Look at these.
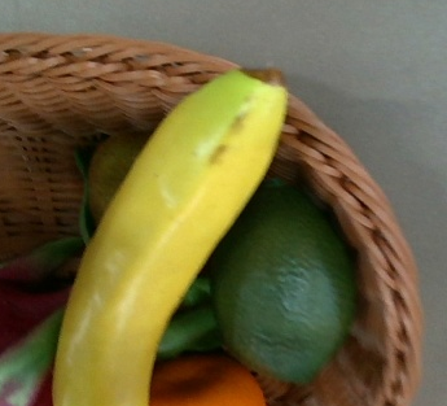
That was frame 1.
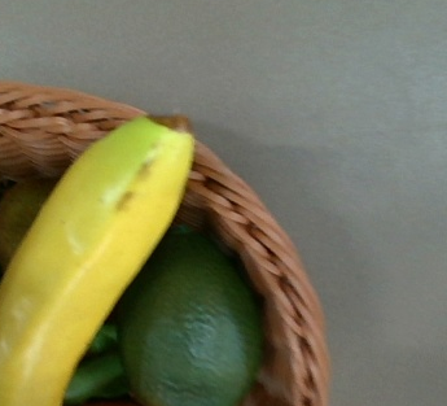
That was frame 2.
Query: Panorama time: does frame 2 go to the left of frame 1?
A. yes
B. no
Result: B. no
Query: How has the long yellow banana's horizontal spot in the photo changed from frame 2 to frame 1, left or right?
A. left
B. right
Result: B. right
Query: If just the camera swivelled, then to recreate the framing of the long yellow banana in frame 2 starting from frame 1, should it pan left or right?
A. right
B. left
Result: A. right
